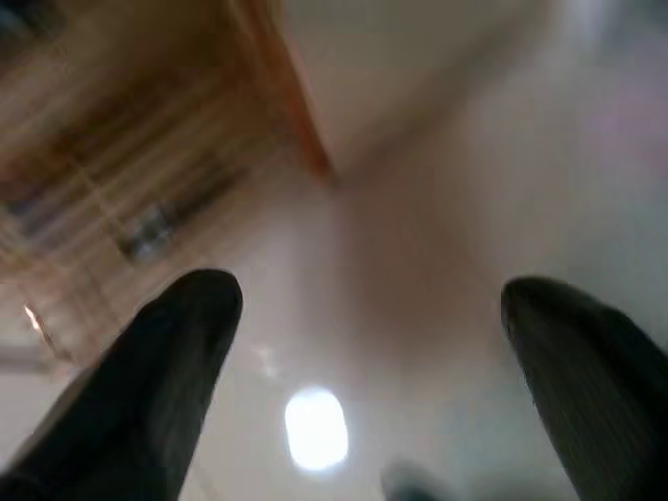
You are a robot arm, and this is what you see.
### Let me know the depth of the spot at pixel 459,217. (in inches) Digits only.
33.7

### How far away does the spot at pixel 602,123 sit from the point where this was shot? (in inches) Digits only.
33.1

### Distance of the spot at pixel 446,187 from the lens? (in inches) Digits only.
34.3

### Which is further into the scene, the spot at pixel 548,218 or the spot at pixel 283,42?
spot at pixel 548,218

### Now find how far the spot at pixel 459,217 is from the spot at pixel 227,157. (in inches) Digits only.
19.5

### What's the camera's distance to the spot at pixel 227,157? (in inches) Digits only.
34.9

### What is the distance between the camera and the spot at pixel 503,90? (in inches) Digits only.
35.1

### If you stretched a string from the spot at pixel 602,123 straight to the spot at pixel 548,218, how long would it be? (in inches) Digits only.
8.7

